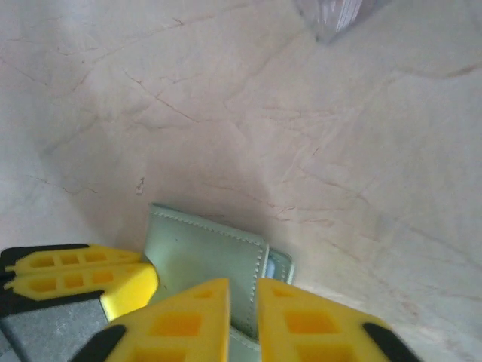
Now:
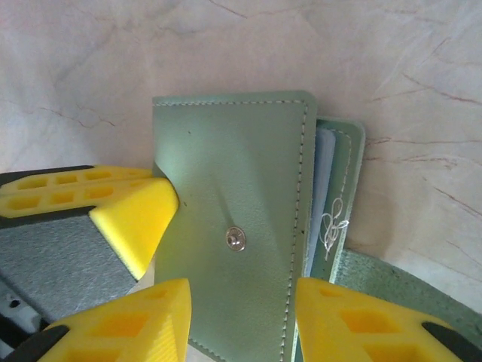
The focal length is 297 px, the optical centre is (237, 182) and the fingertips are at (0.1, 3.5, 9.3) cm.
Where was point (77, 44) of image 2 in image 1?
[63, 127]
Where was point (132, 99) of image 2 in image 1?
[111, 172]
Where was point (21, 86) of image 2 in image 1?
[7, 157]
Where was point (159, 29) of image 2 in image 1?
[133, 123]
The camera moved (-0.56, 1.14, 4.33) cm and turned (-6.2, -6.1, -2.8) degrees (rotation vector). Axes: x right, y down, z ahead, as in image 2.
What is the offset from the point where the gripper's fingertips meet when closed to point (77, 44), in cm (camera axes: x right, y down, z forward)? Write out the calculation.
Match in image 1: (63, 127)
Lens distortion: small
Corrected for the turn = (63, 127) rotated by (6.2, 6.1, 2.8) degrees = (103, 89)
Parallax in y = 89 - 44 = 45 px
Pixels from centre = 89 - 182 = -93 px
Depth = (focal length × move down - pixels from centre × move ahead) / parallax = (297 × 1.14 - (-93) × 4.33) / 45 = (338.58 - (-402.69)) / 45 = 741.27 / 45 = 16.5 cm
Right of the camera = (x - centre x) × depth / focal length = (77 - 237) × 16.5 / 297 = -8.9 cm
Down from the camera = (y - centre y) × depth / focal length = (44 - 182) × 16.5 / 297 = -7.7 cm
Offset = (right, down, depth) - fingertips = (-8.9, -7.7, 16.5) - (0.1, 3.5, 9.3) = (-9.0, -11.2, 7.2) cm
Is that point where the fingertips would close? no
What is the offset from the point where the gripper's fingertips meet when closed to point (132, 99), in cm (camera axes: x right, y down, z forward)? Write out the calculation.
Match in image 1: (111, 172)
Lens distortion: small
Corrected for the turn = (111, 172) rotated by (6.2, 6.1, 2.8) degrees = (147, 135)
Parallax in y = 135 - 99 = 36 px
Pixels from centre = 135 - 182 = -47 px
Depth = (focal length × move down - pixels from centre × move ahead) / parallax = (297 × 1.14 - (-47) × 4.33) / 36 = (338.58 - (-203.51)) / 36 = 542.09 / 36 = 15.1 cm
Right of the camera = (x - centre x) × depth / focal length = (132 - 237) × 15.1 / 297 = -5.3 cm
Down from the camera = (y - centre y) × depth / focal length = (99 - 182) × 15.1 / 297 = -4.2 cm
Offset = (right, down, depth) - fingertips = (-5.3, -4.2, 15.1) - (0.1, 3.5, 9.3) = (-5.4, -7.7, 5.8) cm
Is that point where the fingertips would close? no
